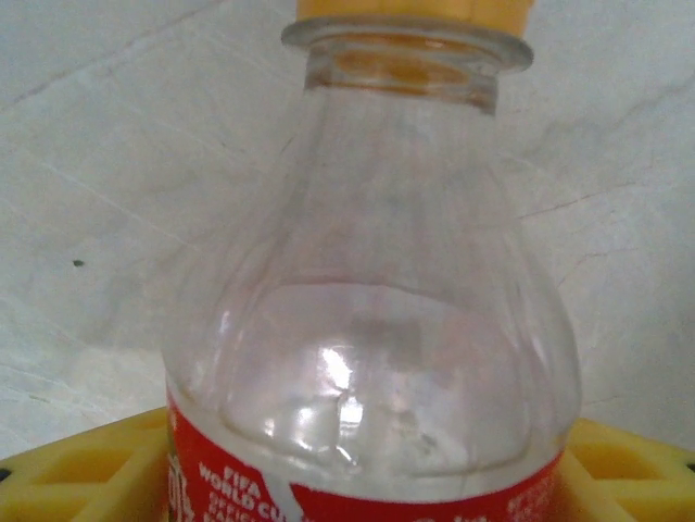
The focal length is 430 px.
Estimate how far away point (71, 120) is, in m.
0.094
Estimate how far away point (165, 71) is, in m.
0.092
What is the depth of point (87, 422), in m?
0.116
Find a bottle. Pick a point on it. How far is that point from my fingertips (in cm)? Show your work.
Where the fingertips would meet: at (344, 424), depth ≈ 9.3 cm
Bottle: at (370, 353), depth ≈ 6.3 cm
Ahead = object depth − fingertip depth = 6.3 − 9.3 = -3.0 cm
Right of the fingertips ≈ 0.4 cm
Down from the fingertips ≈ -2.2 cm
Total distance = √(ahead² + right² + down²) = √((-3.0)² + 0.4² + (-2.2)²) = 3.7 cm
